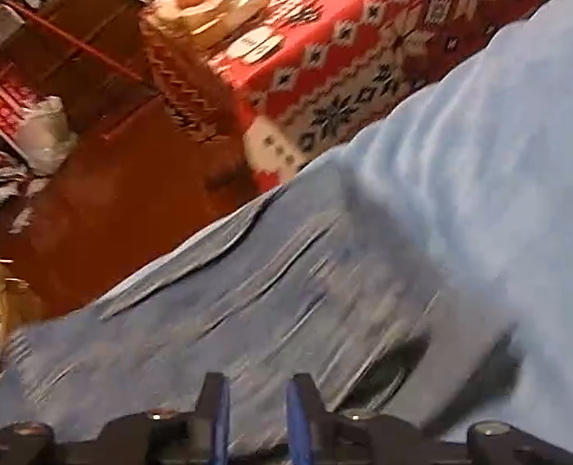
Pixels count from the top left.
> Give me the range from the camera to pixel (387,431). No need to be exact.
0.1 m
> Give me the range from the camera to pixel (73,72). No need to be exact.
3.3 m
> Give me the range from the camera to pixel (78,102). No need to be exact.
3.4 m
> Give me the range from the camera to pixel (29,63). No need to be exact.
3.2 m
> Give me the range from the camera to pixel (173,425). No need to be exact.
0.1 m
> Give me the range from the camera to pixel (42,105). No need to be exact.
3.2 m
